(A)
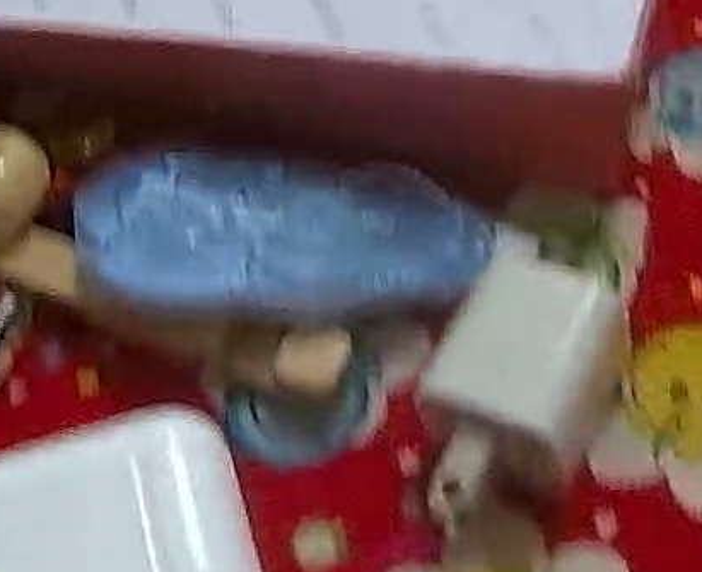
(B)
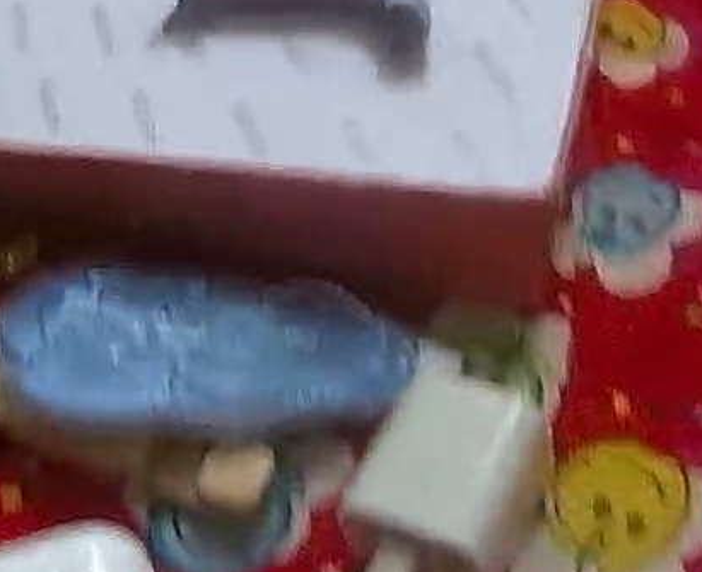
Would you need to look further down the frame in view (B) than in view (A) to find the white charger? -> Yes.
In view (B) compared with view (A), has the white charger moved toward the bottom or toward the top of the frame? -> Toward the bottom.
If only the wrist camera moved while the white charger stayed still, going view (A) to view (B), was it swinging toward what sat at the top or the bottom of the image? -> The top.
